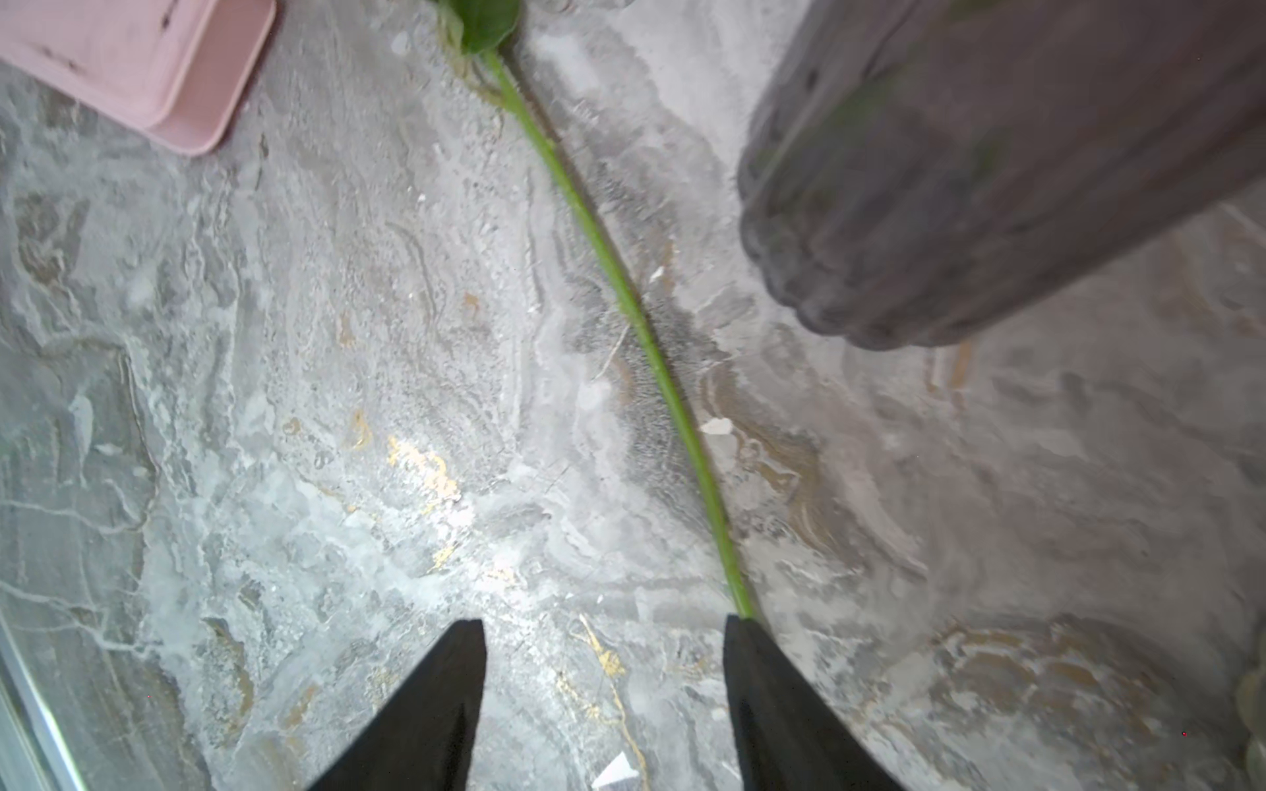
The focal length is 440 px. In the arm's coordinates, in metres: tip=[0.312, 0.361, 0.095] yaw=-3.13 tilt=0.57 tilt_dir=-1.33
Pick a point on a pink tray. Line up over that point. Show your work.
Pink tray: pixel (155, 61)
Where the gripper would land: (641, 546)
Gap right in the picture ≈ -0.211 m
Gap up in the picture ≈ 0.192 m
Picture right, in the arm's axes = (cos(yaw), sin(yaw)) = (cos(-3.13), sin(-3.13)) = (-1.000, -0.012)
Picture up, in the arm's axes = (-sin(yaw), cos(yaw)) = (0.012, -1.000)
Move = gap right · picture right + gap up · picture up = -0.211 · (-1.000, -0.012) + 0.192 · (0.012, -1.000) = (0.213, -0.189) m
Target = tip + move = (0.312, 0.361) + (0.213, -0.189) = (0.525, 0.172) m
Distance to move = √(0.213² + (-0.189)²) = 0.285 m
Already lined up (within 0.02 m)? 0.285 ≥ 0.02, so no
